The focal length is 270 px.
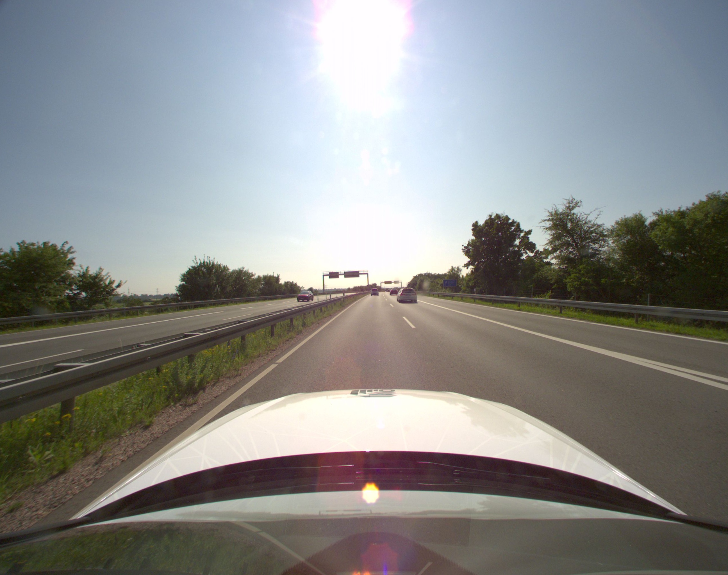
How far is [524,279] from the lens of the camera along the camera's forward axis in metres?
24.0

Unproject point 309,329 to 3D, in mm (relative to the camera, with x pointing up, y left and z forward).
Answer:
(-1646, 2250, 10369)

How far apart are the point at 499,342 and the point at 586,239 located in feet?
44.9

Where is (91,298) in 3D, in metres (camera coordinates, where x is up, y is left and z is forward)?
(-1.01, 22.19, 21.77)

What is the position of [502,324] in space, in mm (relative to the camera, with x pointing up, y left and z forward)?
(-1493, -5206, 10616)

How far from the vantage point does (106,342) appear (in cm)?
971

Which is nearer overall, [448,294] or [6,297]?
[6,297]

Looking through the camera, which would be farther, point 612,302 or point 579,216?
point 579,216

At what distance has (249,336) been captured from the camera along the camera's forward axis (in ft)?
25.1

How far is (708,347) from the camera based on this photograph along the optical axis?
263 inches

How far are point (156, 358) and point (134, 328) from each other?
1291 centimetres

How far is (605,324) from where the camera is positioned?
10866 millimetres

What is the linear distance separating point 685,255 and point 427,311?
1219cm

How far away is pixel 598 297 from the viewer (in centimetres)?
1483

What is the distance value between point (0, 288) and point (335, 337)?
70.6 ft

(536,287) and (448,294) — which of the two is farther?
(448,294)

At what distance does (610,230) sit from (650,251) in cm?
219

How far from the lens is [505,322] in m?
11.3

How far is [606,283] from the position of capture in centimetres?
1385

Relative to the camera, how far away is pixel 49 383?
257cm

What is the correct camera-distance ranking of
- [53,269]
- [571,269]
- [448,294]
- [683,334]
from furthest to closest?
[448,294] → [53,269] → [571,269] → [683,334]

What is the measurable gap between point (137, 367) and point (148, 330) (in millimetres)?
11558

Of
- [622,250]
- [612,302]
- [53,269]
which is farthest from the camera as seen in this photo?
[53,269]
